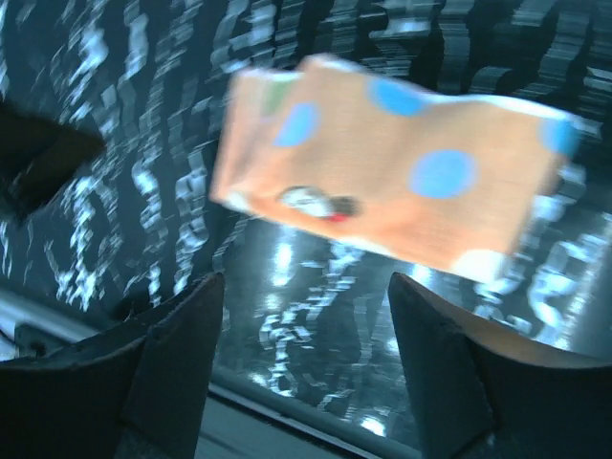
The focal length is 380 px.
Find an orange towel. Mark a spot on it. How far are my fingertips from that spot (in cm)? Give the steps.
Where the fingertips would meet: pixel (305, 282), depth ≈ 14.9 cm
Orange towel: pixel (392, 167), depth ≈ 29.5 cm
Ahead = object depth − fingertip depth = 29.5 − 14.9 = 14.6 cm
Right of the fingertips ≈ 6.7 cm
Down from the fingertips ≈ -7.1 cm
Straight-line distance = √(ahead² + right² + down²) = √(14.6² + 6.7² + (-7.1)²) = 17.6 cm
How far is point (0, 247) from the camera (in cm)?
46.9
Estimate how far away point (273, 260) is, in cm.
36.2
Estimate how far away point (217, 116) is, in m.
0.348
